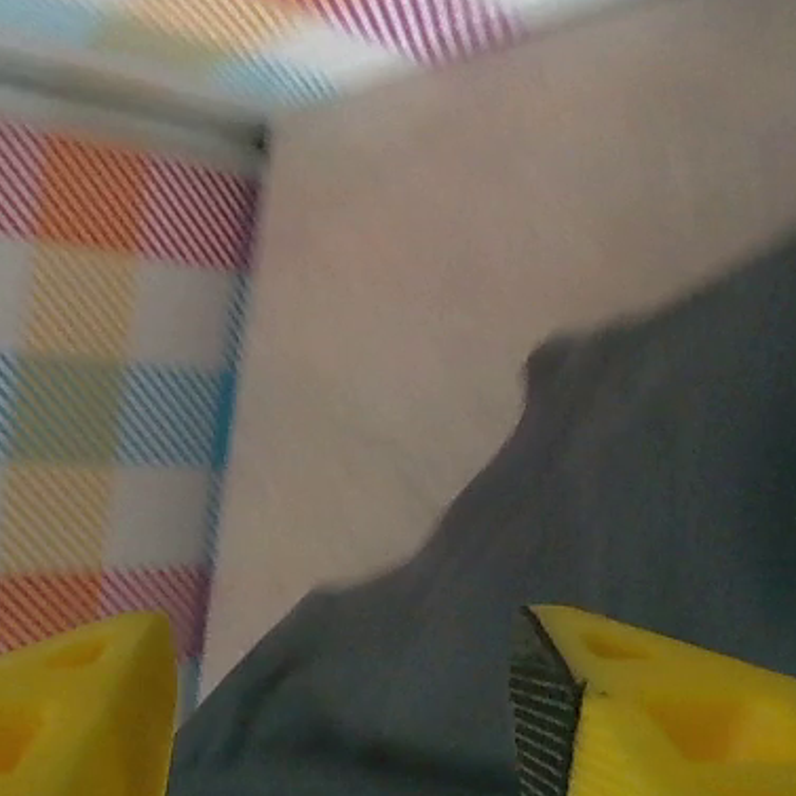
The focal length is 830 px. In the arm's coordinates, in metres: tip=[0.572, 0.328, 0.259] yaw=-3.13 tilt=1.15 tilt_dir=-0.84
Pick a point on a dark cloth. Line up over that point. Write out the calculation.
Dark cloth: at (691, 419)
Where the gripper would land: right of the picture
Error right in the picture: about -0.094 m
Error up in the picture: about 0.065 m
Picture right, in the arm's axes = (cos(yaw), sin(yaw)) = (cos(-3.13), sin(-3.13)) = (-1.000, -0.012)
Picture up, in the arm's axes = (-sin(yaw), cos(yaw)) = (0.012, -1.000)
Move = error right * picture right + error up * picture up = -0.094 * (-1.000, -0.012) + 0.065 * (0.012, -1.000) = (0.095, -0.064) m
New position = tip + move = (0.572, 0.328) + (0.095, -0.064) = (0.667, 0.264) m
Distance to move = sqrt(0.095^2 + (-0.064)^2) = 0.115 m
Lined up before moving (within 0.02 m)? 0.115 >= 0.02, so no
